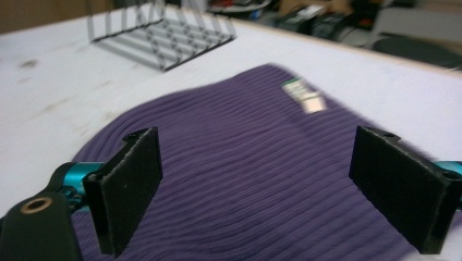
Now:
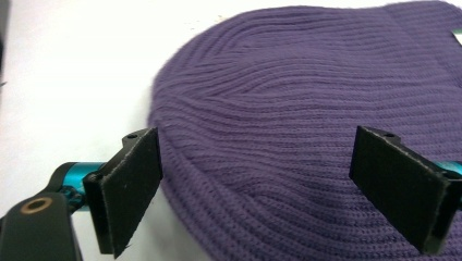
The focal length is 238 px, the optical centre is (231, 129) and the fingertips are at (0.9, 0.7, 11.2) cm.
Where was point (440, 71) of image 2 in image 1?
[280, 115]
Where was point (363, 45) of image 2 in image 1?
[226, 110]
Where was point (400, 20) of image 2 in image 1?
[247, 84]
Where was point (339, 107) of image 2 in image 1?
[215, 167]
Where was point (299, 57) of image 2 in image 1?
[177, 137]
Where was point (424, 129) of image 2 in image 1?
[278, 162]
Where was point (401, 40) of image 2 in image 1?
[251, 99]
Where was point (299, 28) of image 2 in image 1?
[175, 111]
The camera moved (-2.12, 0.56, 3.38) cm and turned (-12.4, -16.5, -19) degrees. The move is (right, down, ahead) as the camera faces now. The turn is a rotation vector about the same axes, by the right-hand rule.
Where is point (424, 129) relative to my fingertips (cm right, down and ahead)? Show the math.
Match in image 1: (278, 162)
Lens distortion: small
Without the rotation = (278, 162) rotated by (12.4, 16.5, 19) degrees = (347, 138)
Disparity in x = 347 − 424 = -77 px
Pixels from centre = 347 − 231 = 116 px
Depth = (focal length × move right − pixels from centre × move ahead) ÷ disparity = (238 × (-2.12) − 116 × 3.38) ÷ (-77) = (-504.56 − 392.08) ÷ (-77) = -896.64 ÷ (-77) = 11.6 cm
Right of the camera = (x − centre x) × depth ÷ focal length = (424 − 231) × 11.6 ÷ 238 = 9.4 cm
Down from the camera = (y − centre y) × depth ÷ focal length = (129 − 129) × 11.6 ÷ 238 = 0.0 cm
Offset = (right, down, depth) − fingertips = (9.4, 0.0, 11.6) − (0.9, 0.7, 11.2) = (8.5, -0.7, 0.4) cm
If I closed now, would that point be between the fingertips? no
